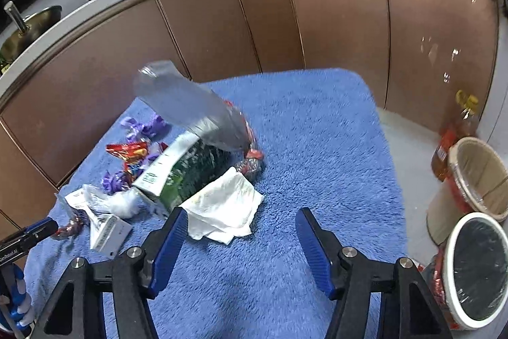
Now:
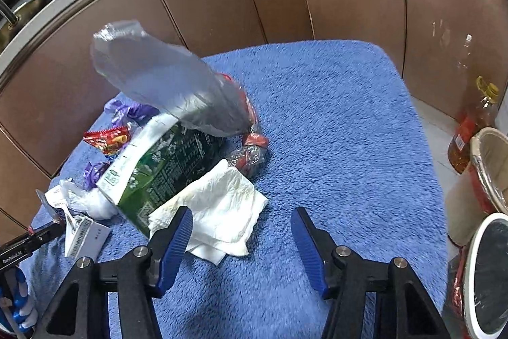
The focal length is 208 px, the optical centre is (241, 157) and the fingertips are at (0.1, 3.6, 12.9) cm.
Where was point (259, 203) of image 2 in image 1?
[257, 199]
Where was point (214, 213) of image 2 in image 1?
[225, 205]
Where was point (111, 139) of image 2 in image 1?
[132, 151]
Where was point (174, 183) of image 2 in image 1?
[194, 184]
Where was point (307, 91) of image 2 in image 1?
[294, 115]
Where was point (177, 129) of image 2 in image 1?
[198, 145]
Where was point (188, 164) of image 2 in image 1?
[204, 172]
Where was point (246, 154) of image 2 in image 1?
[247, 164]
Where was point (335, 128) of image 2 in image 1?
[314, 145]
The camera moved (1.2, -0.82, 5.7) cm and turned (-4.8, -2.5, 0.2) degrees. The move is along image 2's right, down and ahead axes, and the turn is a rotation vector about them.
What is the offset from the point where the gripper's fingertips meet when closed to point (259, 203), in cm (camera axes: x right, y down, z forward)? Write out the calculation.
In image 1: (257, 199)
Lens distortion: small
With the camera's turn undone = (257, 199) rotated by (4.8, 2.5, -0.2) degrees = (266, 181)
Parallax in y = 181 - 203 = -22 px
Pixels from centre = 181 - 157 = 24 px
Depth = (focal length · move down - pixels from centre · move ahead) / parallax = (208 · (-0.82) - 24 · 5.7) / (-22) = (-170.56 - 136.8) / (-22) = -307.36 / (-22) = 14.0 cm
Right of the camera = (x - centre x) · depth / focal length = (259 - 241) · 14.0 / 208 = 1.2 cm
Down from the camera = (y - centre y) · depth / focal length = (203 - 157) · 14.0 / 208 = 3.1 cm
Offset = (right, down, depth) - fingertips = (1.2, 3.1, 14.0) - (0.1, 3.6, 12.9) = (1.1, -0.5, 1.1) cm
If I closed now, would that point be between the fingertips? maybe
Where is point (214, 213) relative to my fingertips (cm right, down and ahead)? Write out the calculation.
In image 1: (225, 205)
Lens distortion: small
With the camera's turn undone = (225, 205) rotated by (4.8, 2.5, -0.2) degrees = (234, 187)
Parallax in y = 187 - 213 = -26 px
Pixels from centre = 187 - 157 = 30 px
Depth = (focal length · move down - pixels from centre · move ahead) / parallax = (208 · (-0.82) - 30 · 5.7) / (-26) = (-170.56 - 171) / (-26) = -341.56 / (-26) = 13.1 cm
Right of the camera = (x - centre x) · depth / focal length = (214 - 241) · 13.1 / 208 = -1.7 cm
Down from the camera = (y - centre y) · depth / focal length = (213 - 157) · 13.1 / 208 = 3.5 cm
Offset = (right, down, depth) - fingertips = (-1.7, 3.5, 13.1) - (0.1, 3.6, 12.9) = (-1.8, -0.1, 0.2) cm
If I closed now, would that point be between the fingertips? yes
